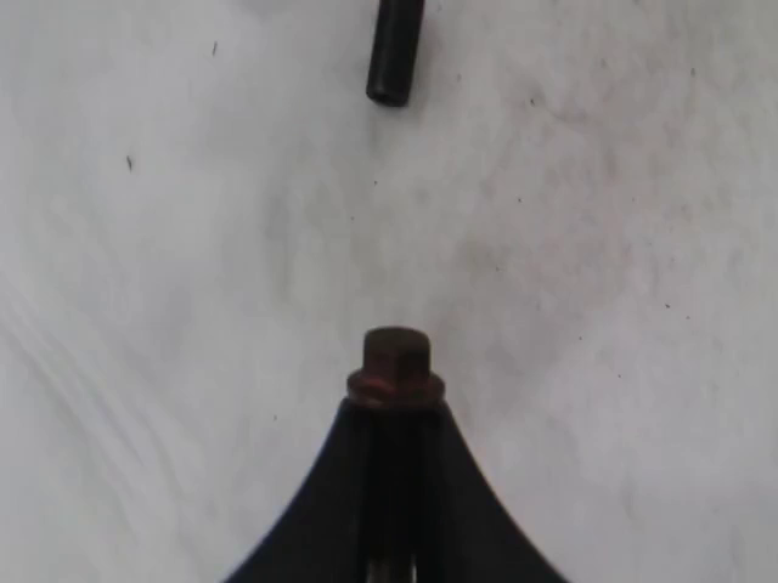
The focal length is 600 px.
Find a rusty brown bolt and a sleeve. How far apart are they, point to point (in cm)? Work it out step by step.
Rusty brown bolt: at (399, 360), depth ≈ 9.9 cm
Sleeve: at (396, 55), depth ≈ 20.6 cm
Difference across the image ≈ 8.8 cm
Depth difference = 20.6 - 9.9 = 10.7 cm
Total distance = √(difference across the image² + depth difference²) = √(8.8² + 10.7²) = 13.9 cm
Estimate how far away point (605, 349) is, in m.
0.228
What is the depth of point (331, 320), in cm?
21.9
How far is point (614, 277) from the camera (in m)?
0.227
